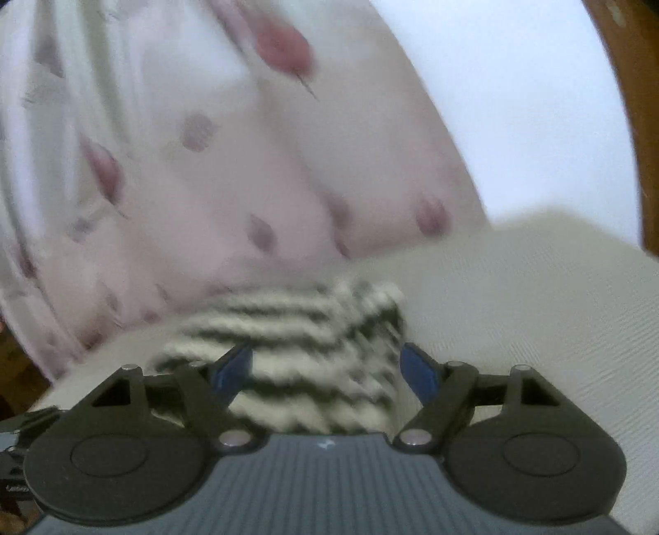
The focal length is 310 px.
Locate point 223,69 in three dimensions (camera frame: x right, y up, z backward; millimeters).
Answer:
(-191, 379, -440)

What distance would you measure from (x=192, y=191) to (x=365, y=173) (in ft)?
1.092

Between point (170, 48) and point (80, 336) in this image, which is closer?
point (170, 48)

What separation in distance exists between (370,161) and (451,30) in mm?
302

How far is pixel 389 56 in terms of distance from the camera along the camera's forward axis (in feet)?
1.318

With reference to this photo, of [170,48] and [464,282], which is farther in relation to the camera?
[170,48]

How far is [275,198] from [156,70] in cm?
38.1

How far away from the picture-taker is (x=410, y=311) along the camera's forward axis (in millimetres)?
341

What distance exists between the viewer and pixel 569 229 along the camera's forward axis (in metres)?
0.343

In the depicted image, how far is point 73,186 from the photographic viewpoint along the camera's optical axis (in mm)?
567

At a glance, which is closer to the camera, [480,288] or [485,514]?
[485,514]

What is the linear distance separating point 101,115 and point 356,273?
63.6 cm

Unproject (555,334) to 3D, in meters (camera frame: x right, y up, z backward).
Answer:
(0.187, -0.047, -0.200)

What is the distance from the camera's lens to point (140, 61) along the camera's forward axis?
0.424 meters

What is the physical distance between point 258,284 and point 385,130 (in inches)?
14.92

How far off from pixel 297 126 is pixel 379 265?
0.895 feet

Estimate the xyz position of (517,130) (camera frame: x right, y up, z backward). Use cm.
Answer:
(33.8, 26.5, -42.7)

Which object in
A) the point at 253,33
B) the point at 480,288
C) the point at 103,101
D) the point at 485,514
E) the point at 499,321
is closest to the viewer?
the point at 485,514

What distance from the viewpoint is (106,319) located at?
710 millimetres

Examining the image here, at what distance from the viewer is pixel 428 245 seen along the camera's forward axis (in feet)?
1.693

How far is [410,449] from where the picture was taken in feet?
0.183

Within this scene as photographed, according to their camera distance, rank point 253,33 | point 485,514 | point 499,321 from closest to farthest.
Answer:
point 485,514 → point 499,321 → point 253,33

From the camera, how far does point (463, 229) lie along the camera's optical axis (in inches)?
20.11
